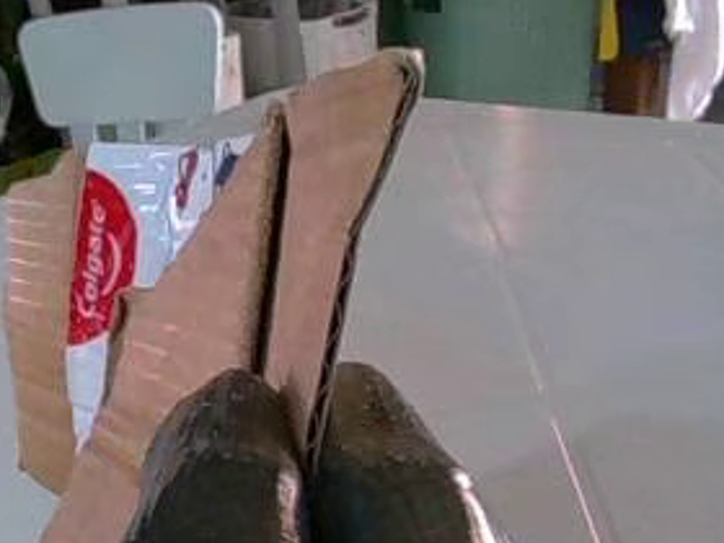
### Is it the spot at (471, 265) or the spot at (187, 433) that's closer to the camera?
The spot at (187, 433) is nearer the lens.

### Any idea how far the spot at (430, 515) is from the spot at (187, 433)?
That's roughly 2.2 centimetres.

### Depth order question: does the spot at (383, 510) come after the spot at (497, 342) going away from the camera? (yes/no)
No.

